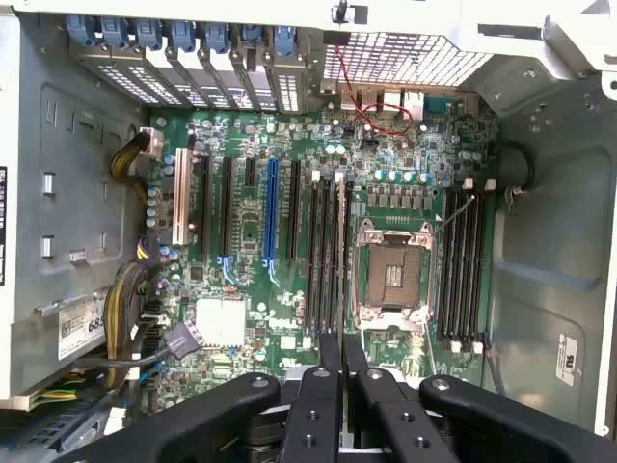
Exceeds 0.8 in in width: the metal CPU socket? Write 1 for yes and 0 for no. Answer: 1
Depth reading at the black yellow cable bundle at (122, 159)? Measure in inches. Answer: around 10.9 in
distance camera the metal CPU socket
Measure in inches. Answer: around 13.8 in
